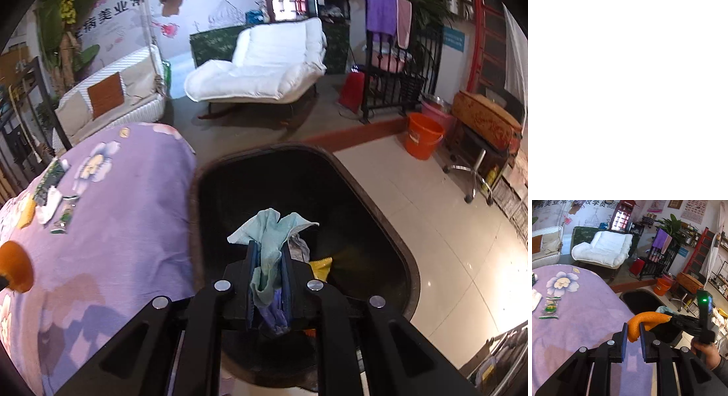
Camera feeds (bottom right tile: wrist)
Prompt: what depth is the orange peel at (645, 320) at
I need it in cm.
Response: About 12 cm

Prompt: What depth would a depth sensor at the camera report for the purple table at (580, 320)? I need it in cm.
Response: About 20 cm

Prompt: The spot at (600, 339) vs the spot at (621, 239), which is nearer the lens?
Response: The spot at (600, 339)

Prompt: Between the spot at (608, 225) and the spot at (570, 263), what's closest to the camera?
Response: The spot at (570, 263)

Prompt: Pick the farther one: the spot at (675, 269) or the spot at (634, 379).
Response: The spot at (675, 269)

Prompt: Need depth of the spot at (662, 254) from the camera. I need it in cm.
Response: About 156 cm

